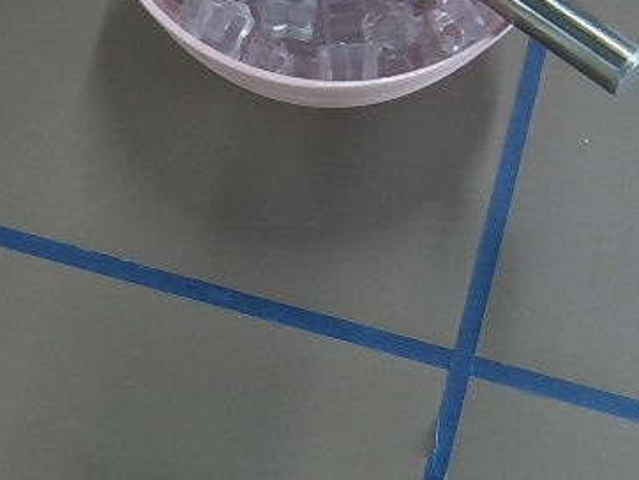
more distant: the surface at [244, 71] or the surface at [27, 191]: The surface at [27, 191].
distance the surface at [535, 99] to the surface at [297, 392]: 19.2 centimetres.
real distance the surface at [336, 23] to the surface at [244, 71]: 7.2 centimetres.
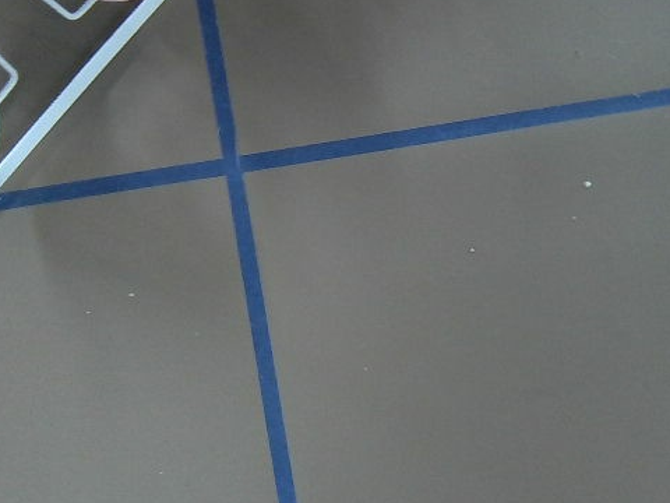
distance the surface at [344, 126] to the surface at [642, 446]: 24.5 centimetres.
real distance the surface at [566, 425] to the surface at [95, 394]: 26.1 centimetres.
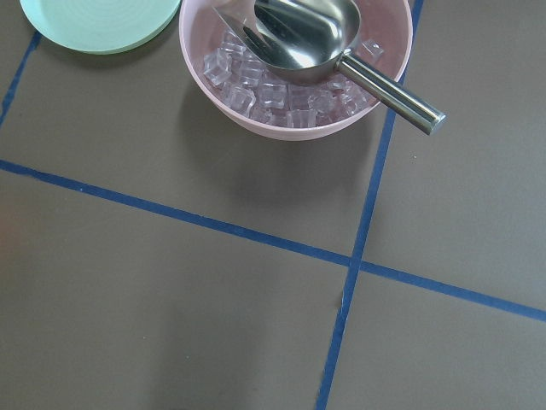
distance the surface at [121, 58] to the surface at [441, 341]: 44.6 centimetres.
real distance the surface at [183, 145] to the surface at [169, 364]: 21.8 centimetres.
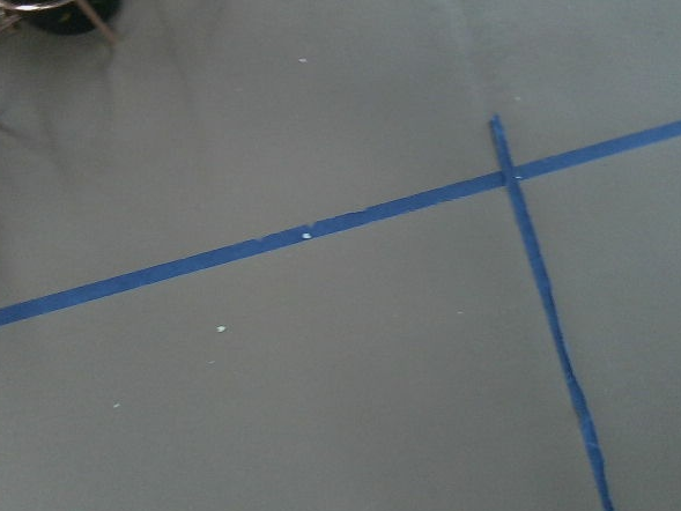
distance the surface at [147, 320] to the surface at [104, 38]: 17.1 centimetres.
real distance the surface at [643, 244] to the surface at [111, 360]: 34.5 centimetres.
